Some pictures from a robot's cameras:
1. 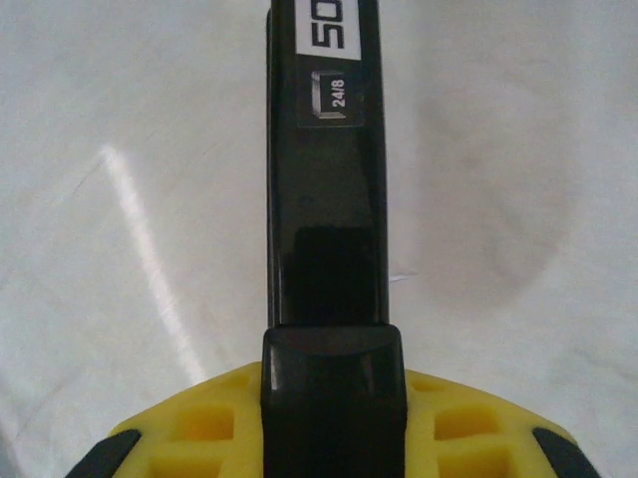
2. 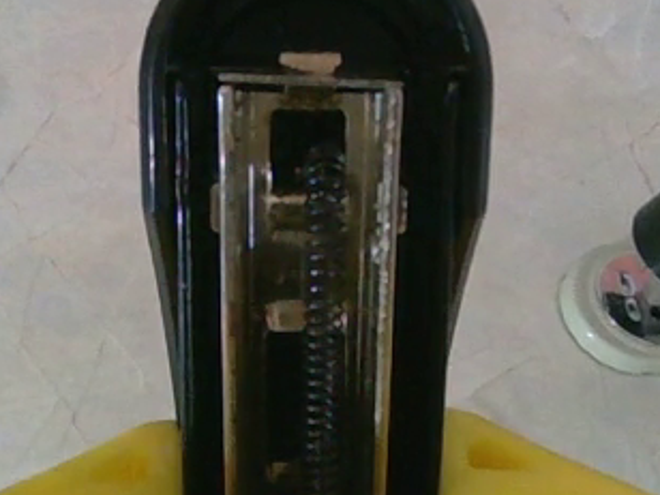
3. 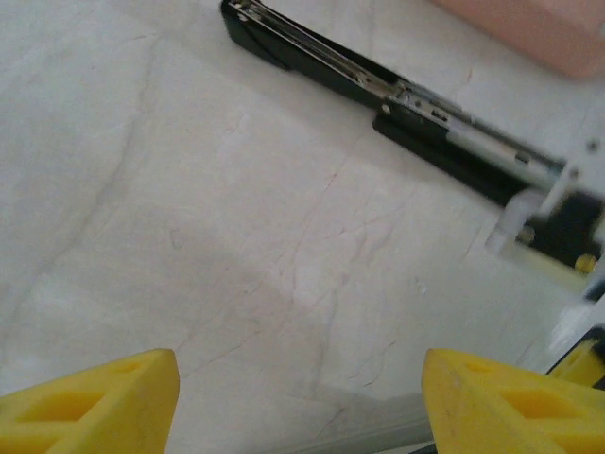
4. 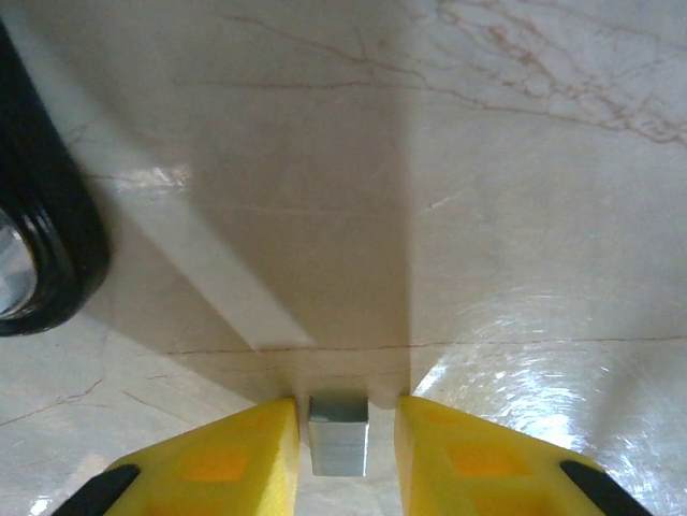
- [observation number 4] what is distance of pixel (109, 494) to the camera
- about 0.056 metres
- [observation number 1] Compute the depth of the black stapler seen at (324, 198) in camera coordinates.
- about 0.073 metres
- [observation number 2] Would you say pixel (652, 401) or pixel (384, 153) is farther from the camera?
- pixel (652, 401)
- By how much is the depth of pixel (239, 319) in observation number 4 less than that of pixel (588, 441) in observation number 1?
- 0.074 metres
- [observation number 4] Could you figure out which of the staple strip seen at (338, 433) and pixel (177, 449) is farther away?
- the staple strip seen at (338, 433)
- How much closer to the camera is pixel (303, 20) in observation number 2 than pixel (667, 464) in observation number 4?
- 0.040 metres
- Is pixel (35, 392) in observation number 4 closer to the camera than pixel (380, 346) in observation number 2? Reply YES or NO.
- NO
